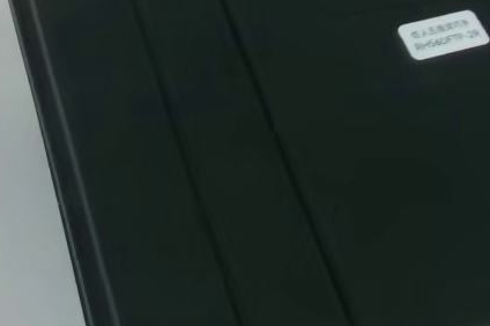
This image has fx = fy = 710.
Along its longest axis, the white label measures 2.8 cm.
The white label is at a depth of 24.2 cm.
